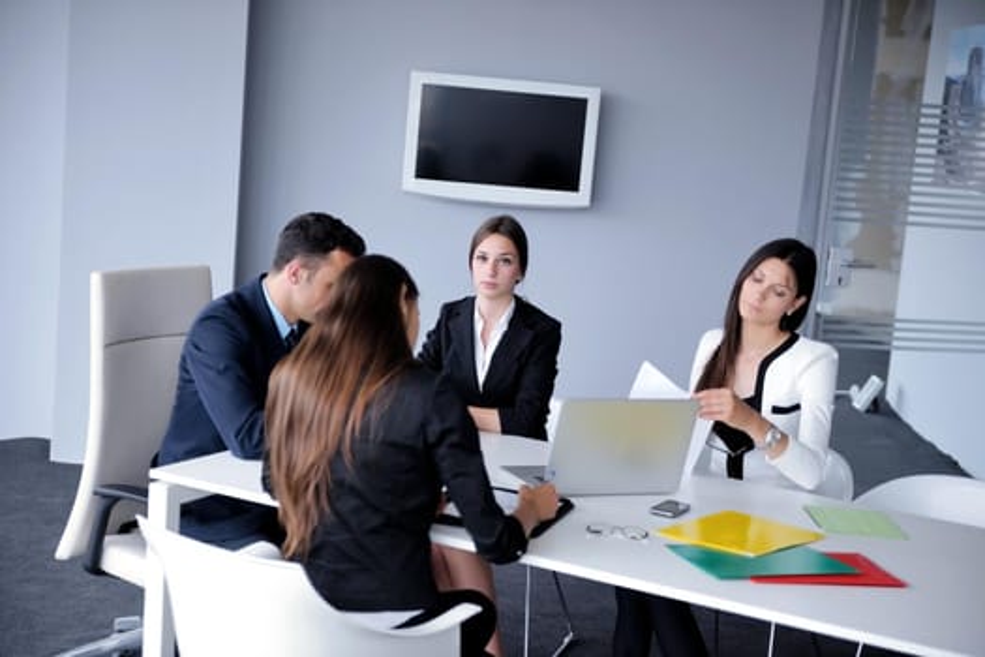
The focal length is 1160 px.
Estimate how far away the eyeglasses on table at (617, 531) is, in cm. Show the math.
Edges: (585, 529), (649, 534)
Actual size: about 13.7 cm
Apparent size = sqrt((649 - 585)^2 + (534 - 529)^2) = 64 px
Distance from the camera = focal length * actual size / apparent size = 1160 * 13.7 / 64 = 248.3 cm
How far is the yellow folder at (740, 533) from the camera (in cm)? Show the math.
Edges: (658, 530), (821, 538)
Actual size: about 35.9 cm
Apparent size = sqrt((821 - 658)^2 + (538 - 530)^2) = 163 px
Distance from the camera = focal length * actual size / apparent size = 1160 * 35.9 / 163 = 255.5 cm
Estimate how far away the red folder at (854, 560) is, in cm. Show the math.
Edges: (752, 578), (906, 583)
Actual size: about 31.3 cm
Apparent size = sqrt((906 - 752)^2 + (583 - 578)^2) = 154 px
Distance from the camera = focal length * actual size / apparent size = 1160 * 31.3 / 154 = 235.8 cm
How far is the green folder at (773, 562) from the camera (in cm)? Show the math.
Edges: (668, 545), (855, 573)
Actual size: about 38.8 cm
Apparent size = sqrt((855 - 668)^2 + (573 - 545)^2) = 189 px
Distance from the camera = focal length * actual size / apparent size = 1160 * 38.8 / 189 = 238.1 cm
